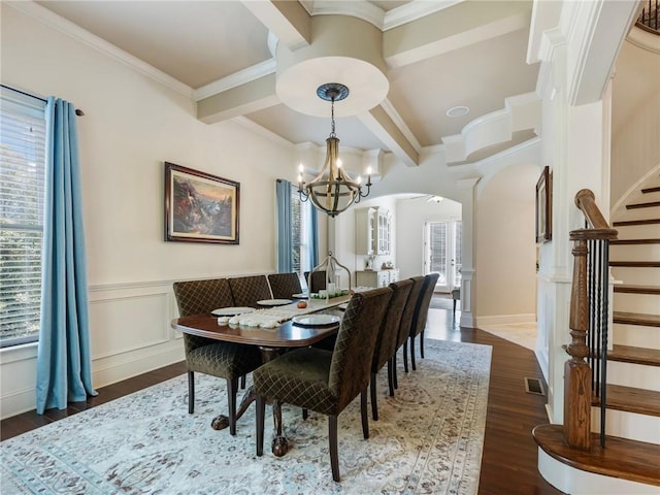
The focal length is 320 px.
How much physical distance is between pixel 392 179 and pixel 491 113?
2.08 m

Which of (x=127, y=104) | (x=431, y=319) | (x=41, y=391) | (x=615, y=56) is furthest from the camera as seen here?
(x=431, y=319)

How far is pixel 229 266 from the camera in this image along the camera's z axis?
418cm

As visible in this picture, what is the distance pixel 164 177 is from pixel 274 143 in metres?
2.05

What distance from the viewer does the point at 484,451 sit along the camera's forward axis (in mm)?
1924

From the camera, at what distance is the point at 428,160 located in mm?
5520

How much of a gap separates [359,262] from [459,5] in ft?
17.9

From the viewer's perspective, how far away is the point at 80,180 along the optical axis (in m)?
2.66

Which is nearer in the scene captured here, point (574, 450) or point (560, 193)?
point (574, 450)

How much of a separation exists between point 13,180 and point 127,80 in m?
1.34

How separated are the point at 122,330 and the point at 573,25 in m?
4.11

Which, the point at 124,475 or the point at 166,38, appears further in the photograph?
the point at 166,38

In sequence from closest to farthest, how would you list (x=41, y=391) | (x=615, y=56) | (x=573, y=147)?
1. (x=615, y=56)
2. (x=573, y=147)
3. (x=41, y=391)

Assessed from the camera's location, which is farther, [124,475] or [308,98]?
[308,98]

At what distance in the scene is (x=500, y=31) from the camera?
2205mm

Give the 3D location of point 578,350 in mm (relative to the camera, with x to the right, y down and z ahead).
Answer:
(1267, 524, 1642)

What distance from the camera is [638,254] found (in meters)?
2.56

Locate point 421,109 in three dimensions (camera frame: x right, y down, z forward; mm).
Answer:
(1125, -1697, 3961)

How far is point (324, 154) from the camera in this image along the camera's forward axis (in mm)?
5660

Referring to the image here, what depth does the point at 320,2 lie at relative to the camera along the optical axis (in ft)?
7.52

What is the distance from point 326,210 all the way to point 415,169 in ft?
11.0

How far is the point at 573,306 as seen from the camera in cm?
170

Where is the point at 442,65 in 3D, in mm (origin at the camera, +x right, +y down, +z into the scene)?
(1053, -1697, 2996)
